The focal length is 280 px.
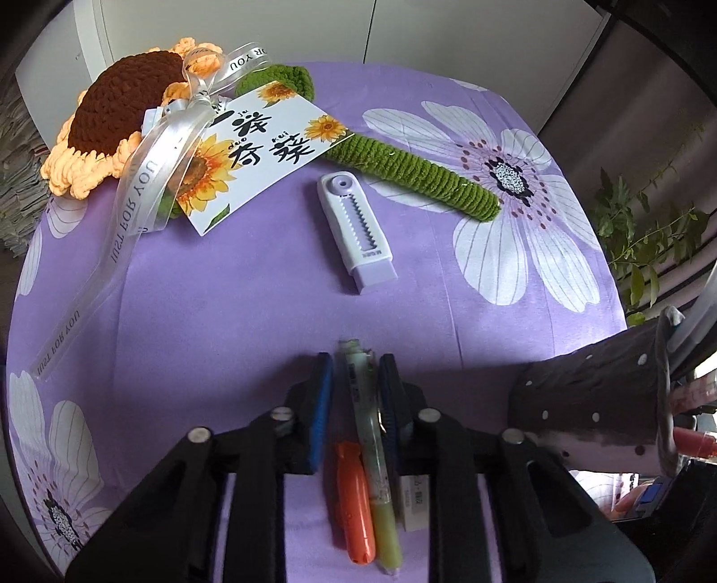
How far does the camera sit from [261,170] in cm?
13.6

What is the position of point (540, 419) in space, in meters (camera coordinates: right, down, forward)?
(0.088, 0.062, 0.102)

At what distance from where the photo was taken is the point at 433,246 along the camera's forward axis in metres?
0.164

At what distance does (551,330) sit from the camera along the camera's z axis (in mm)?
154

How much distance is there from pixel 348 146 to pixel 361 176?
0.084 feet

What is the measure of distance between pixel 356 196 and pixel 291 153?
0.154 ft

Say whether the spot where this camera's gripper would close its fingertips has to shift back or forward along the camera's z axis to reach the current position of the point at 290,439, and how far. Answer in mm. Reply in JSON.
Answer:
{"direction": "back", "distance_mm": 59}

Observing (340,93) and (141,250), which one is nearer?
(141,250)

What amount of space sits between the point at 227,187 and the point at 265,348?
0.289 ft

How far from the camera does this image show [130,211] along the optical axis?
10.6 cm

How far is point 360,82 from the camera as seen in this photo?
9.28 inches

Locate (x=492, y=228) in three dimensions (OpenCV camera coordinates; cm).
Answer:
(9.5, -4.6, 17.8)

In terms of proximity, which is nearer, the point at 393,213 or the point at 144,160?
the point at 144,160

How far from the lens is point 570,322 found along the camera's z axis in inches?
6.30

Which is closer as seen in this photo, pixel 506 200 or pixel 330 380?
pixel 330 380

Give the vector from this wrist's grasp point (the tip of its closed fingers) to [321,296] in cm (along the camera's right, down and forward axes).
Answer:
(-2.0, -3.3, 1.0)

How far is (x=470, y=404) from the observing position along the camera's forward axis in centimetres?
12.9

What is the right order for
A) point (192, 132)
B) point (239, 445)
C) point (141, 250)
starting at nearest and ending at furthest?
1. point (239, 445)
2. point (192, 132)
3. point (141, 250)

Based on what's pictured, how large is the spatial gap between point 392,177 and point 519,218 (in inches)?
4.33

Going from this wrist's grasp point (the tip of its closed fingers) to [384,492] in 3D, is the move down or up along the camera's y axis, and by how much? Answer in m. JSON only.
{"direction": "down", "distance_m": 0.055}

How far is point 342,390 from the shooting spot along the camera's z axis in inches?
4.88

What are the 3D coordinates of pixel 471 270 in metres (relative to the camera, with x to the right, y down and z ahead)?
(0.069, -0.014, 0.161)

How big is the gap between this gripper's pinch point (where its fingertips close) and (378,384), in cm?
1.7

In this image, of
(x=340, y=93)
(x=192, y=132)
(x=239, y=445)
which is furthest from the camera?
(x=340, y=93)

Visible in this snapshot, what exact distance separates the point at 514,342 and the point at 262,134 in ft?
0.657

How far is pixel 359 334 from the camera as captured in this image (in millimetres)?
136

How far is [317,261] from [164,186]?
98 millimetres
